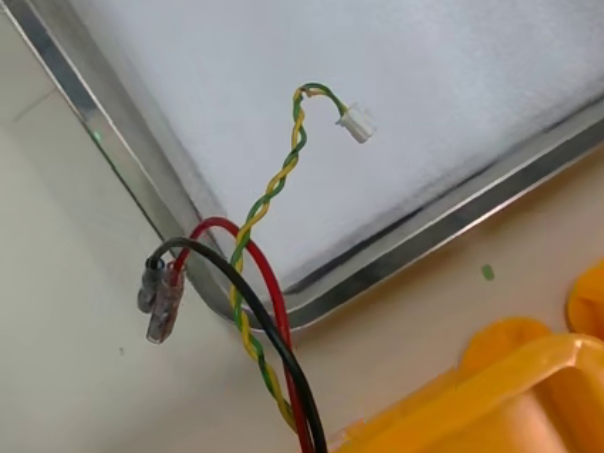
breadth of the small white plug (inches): 0.6
